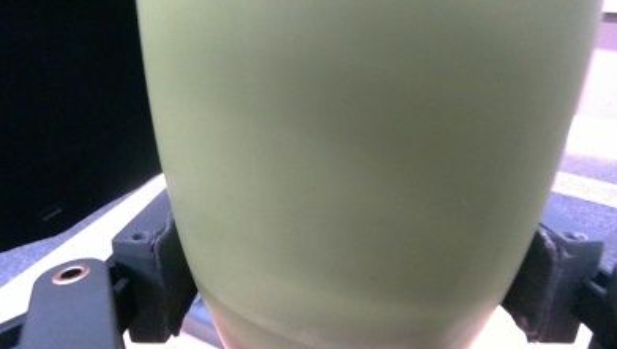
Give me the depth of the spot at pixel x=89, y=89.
38.2 in.
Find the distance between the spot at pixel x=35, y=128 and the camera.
35.7 in.
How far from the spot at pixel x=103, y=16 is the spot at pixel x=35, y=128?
13.8 in.
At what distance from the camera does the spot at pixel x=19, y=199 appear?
37.2 in.
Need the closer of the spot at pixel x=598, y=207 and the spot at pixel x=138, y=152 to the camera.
The spot at pixel x=138, y=152.
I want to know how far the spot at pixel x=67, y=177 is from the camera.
40.2 in.
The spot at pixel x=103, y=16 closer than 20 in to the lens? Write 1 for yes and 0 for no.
0
